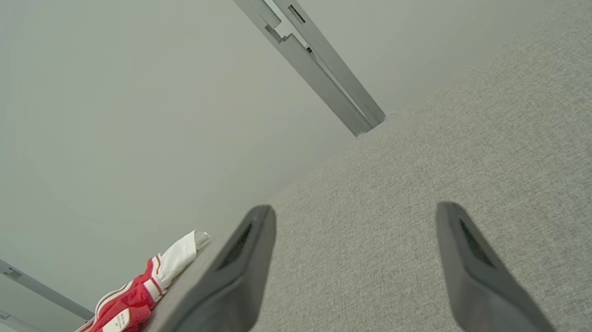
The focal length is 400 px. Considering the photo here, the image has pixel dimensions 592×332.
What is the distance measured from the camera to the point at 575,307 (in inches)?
6.66

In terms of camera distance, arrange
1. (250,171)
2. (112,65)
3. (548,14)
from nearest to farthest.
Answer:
1. (548,14)
2. (112,65)
3. (250,171)

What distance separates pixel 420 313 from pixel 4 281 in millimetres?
1298

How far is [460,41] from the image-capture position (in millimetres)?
678

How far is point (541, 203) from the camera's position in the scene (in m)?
0.218

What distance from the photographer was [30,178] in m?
0.977

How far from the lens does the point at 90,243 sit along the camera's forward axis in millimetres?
1073

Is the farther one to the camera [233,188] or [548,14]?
[233,188]

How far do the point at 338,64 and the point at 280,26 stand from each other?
0.121 m

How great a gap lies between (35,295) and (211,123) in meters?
0.810

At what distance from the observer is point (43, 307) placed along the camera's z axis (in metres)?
1.189

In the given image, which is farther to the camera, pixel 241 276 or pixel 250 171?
pixel 250 171

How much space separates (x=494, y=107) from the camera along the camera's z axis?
31.6cm

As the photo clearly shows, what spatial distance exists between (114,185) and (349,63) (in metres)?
0.597

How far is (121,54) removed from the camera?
0.783 m

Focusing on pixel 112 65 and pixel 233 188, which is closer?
pixel 112 65

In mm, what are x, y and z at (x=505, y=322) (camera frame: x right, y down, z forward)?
(38, 29, 69)

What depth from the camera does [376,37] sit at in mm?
697

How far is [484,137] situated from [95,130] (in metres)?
0.809

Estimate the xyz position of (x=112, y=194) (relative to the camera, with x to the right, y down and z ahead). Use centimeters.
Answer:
(-41.8, 6.8, 97.1)

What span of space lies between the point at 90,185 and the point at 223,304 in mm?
993

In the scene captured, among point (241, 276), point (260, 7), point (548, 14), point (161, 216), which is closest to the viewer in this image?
point (241, 276)

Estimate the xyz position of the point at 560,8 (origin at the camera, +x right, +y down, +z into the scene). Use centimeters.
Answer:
(25.2, -15.1, 36.3)
